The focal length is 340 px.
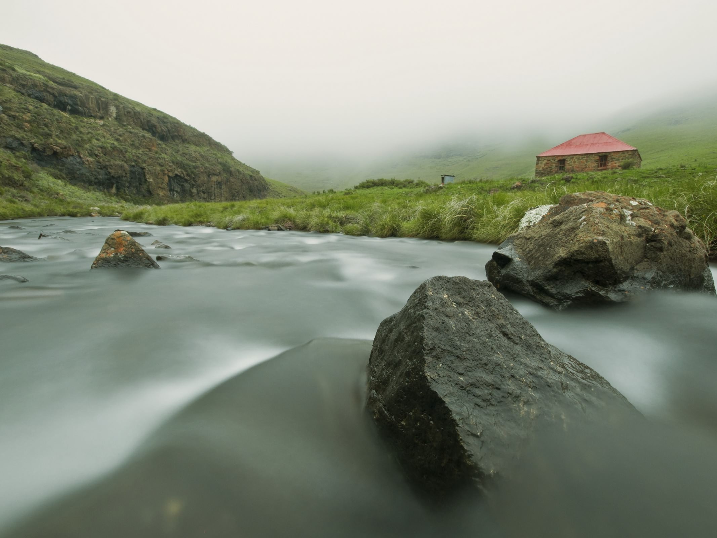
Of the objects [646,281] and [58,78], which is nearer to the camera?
[646,281]

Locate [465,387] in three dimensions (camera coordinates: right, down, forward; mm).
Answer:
(397, 438, 1258)

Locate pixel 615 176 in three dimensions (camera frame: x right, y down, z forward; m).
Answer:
(14.40, -5.14, 18.67)

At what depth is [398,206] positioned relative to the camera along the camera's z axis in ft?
35.3

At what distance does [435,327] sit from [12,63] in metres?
93.1

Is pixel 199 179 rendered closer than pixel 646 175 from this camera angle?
No

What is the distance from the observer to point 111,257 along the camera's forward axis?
488cm

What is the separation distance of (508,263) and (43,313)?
432cm

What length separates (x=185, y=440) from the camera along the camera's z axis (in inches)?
58.5

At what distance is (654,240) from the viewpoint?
310 centimetres

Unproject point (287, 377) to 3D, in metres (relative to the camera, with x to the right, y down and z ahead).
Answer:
(-0.40, 0.61, 1.97)

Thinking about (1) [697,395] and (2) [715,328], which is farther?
(2) [715,328]

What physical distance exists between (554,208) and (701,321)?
2171mm

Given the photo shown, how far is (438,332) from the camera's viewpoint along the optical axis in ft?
4.63

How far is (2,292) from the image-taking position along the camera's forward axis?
366cm

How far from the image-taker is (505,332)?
5.25ft

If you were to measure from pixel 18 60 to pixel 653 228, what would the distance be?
111948 mm

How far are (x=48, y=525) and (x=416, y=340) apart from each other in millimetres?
1352

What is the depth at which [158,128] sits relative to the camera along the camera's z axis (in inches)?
3146

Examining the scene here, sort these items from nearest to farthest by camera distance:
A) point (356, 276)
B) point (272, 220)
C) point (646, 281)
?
point (646, 281) < point (356, 276) < point (272, 220)

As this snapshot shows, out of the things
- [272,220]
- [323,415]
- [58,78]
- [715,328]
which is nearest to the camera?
[323,415]

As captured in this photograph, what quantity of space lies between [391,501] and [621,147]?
4480 cm

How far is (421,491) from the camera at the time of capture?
1160mm
